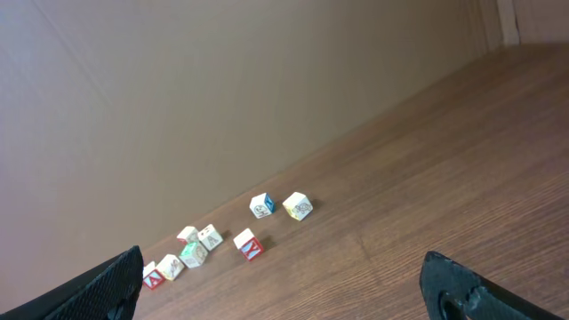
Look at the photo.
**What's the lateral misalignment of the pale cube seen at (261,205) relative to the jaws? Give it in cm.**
3.8 cm to the left

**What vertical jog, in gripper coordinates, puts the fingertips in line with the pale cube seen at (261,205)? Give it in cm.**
21.5 cm down

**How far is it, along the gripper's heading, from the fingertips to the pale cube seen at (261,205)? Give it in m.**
about 0.358 m

